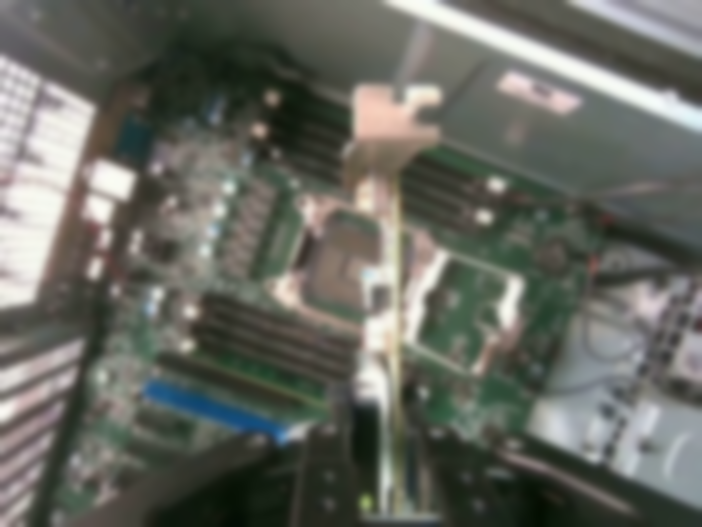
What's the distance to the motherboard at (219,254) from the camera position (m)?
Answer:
Around 0.273 m.
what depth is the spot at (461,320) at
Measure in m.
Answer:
Around 0.281 m.
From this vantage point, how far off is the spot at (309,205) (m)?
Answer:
Around 0.271 m.
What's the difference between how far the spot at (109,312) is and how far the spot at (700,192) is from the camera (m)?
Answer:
Around 0.082 m.
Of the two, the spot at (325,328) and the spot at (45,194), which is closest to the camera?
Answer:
The spot at (45,194).
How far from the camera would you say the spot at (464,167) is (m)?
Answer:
Around 0.271 m.
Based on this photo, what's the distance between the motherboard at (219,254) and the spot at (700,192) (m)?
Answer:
Around 0.254 m.
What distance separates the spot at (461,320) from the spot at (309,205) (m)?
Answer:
Around 0.122 m.
